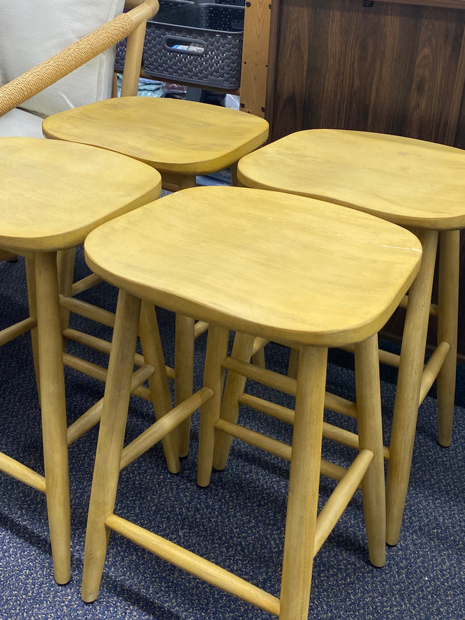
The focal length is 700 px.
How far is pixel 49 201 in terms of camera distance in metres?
1.00

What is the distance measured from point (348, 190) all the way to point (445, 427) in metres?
0.64

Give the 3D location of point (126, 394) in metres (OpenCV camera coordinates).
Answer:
(-0.15, 0.12, 0.96)

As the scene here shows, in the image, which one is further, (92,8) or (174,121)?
(92,8)

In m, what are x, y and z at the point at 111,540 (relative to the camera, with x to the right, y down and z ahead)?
(-0.21, 0.40, 1.22)

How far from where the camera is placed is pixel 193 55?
5.91 feet

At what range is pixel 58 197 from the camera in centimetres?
101

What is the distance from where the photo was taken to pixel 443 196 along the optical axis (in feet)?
3.38

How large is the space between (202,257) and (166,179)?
489 mm

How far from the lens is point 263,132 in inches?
51.3

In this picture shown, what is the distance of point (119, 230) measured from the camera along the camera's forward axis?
89 centimetres

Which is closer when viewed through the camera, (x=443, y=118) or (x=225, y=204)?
(x=225, y=204)

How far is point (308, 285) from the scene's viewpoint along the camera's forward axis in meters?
0.78

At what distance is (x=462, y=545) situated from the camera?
126 centimetres

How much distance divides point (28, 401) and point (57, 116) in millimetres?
613

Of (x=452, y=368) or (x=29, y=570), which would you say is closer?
(x=29, y=570)

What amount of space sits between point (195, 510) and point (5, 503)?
344 mm

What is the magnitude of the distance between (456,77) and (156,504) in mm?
955

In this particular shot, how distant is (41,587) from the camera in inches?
44.4

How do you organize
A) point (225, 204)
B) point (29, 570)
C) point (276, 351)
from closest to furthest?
point (225, 204) → point (29, 570) → point (276, 351)

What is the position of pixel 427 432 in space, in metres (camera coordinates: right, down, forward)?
(0.41, 0.26, 1.51)

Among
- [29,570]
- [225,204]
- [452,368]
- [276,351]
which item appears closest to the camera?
[225,204]

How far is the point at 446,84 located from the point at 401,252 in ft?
1.94
